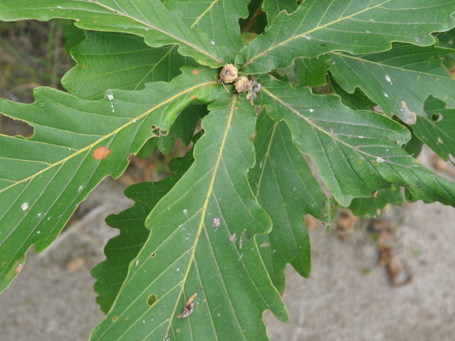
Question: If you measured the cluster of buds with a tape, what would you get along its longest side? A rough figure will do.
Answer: Looks like 21mm.

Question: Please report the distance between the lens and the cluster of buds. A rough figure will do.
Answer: Approximately 448mm.

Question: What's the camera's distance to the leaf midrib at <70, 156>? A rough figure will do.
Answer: I'd say 432mm.

